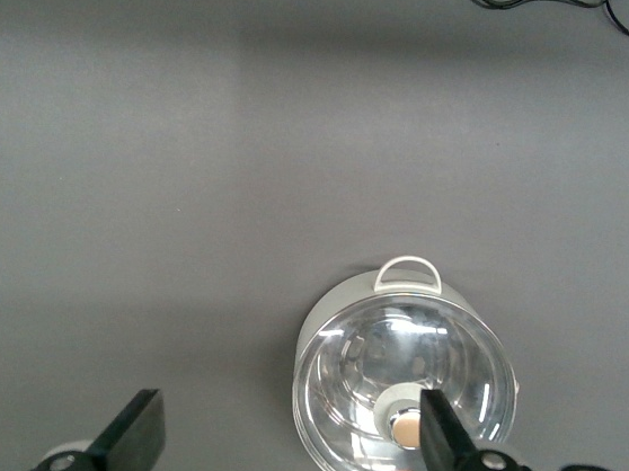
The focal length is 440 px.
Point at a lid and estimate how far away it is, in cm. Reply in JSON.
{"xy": [390, 345], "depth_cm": 58.2}
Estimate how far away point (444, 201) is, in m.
0.567
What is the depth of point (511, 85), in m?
0.544
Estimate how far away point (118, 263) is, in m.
0.592
